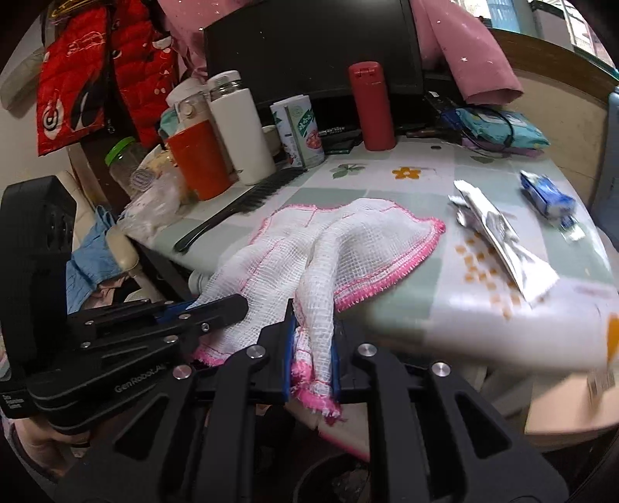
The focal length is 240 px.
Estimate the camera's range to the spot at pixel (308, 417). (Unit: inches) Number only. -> 10.6
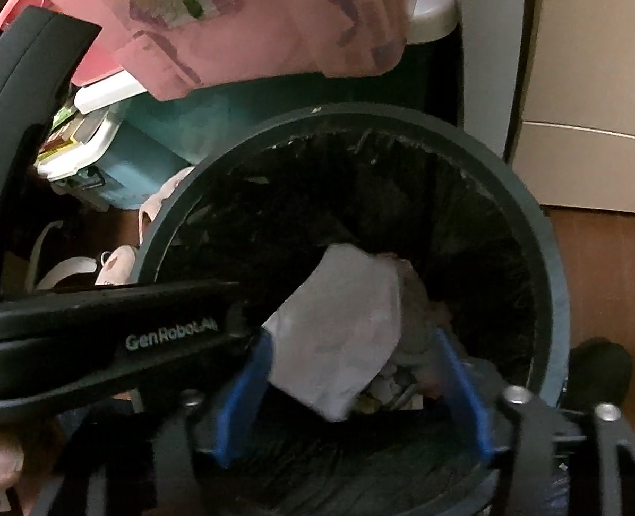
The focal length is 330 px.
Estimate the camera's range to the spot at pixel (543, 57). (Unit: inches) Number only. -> 6.7
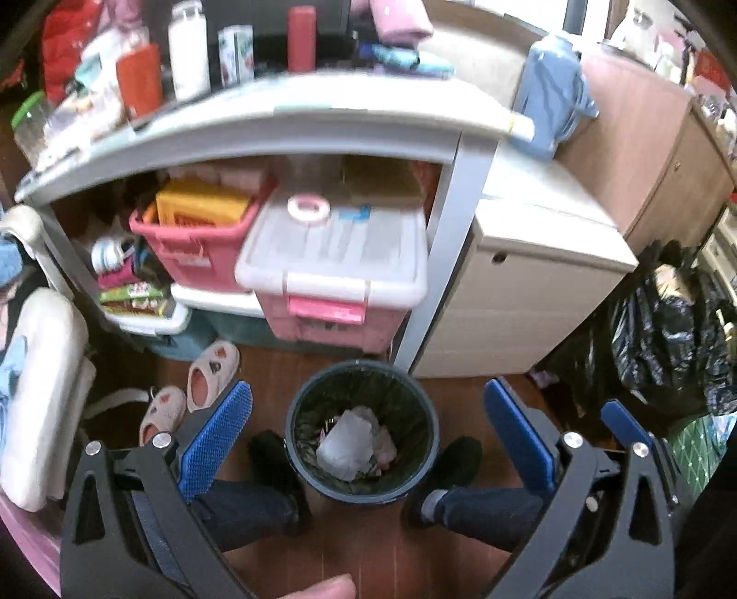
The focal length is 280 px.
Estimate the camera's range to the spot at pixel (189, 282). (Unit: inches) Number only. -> 21.1
